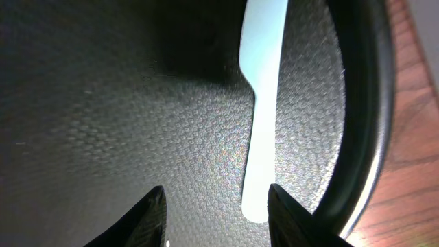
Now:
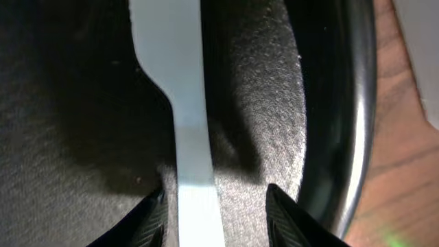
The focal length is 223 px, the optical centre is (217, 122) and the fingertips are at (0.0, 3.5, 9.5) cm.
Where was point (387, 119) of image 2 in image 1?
[411, 122]
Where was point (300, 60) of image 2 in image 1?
[344, 72]
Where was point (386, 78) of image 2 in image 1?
[410, 91]
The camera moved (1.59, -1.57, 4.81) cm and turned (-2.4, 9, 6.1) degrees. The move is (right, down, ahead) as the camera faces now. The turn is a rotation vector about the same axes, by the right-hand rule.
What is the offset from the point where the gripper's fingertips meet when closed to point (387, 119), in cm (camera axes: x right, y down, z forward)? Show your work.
In image 1: (411, 122)
Lens distortion: small
With the camera's turn undone = (411, 122) rotated by (2.4, -9, -6.1) degrees = (355, 96)
Disparity in x = 355 - 387 = -32 px
Pixels from centre = 355 - 217 = 138 px
Depth = (focal length * move right - pixels from centre * move ahead) / disparity = (223 * 1.59 - 138 * 4.81) / (-32) = (354.57 - 663.78) / (-32) = -309.21 / (-32) = 9.7 cm
Right of the camera = (x - centre x) * depth / focal length = (387 - 217) * 9.7 / 223 = 7.4 cm
Down from the camera = (y - centre y) * depth / focal length = (119 - 122) * 9.7 / 223 = -0.1 cm
From the fingertips = (right, down, depth) - fingertips = (7.4, -0.1, 9.7) - (0.0, 3.5, 9.5) = (7.4, -3.6, 0.2) cm
Between the fingers? no
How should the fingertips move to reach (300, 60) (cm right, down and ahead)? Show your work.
In image 1: (344, 72)
Lens distortion: small
With the camera's turn undone = (344, 72) rotated by (2.4, -9, -6.1) degrees = (296, 55)
Disparity in y = 55 - 60 = -5 px, too small to triangulate
Depth: about 8.4 cm
Right of the camera = (x - centre x) * depth / focal length = (300 - 217) * 8.4 / 223 = 3.1 cm
Down from the camera = (y - centre y) * depth / focal length = (60 - 122) * 8.4 / 223 = -2.3 cm
From the fingertips = (right, down, depth) - fingertips = (3.1, -2.3, 8.4) - (0.0, 3.5, 9.5) = (3.1, -5.8, -1.1) cm
Between the fingers? no
